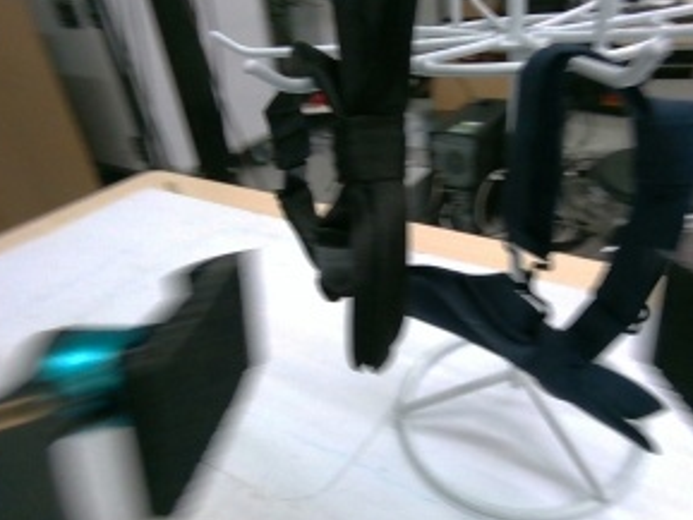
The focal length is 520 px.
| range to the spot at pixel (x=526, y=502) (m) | 0.24 |
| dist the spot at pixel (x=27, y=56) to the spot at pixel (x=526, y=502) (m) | 2.03 |
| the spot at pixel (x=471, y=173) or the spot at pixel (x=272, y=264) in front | spot at pixel (x=272, y=264) |
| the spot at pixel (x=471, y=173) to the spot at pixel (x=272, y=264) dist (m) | 1.28 |
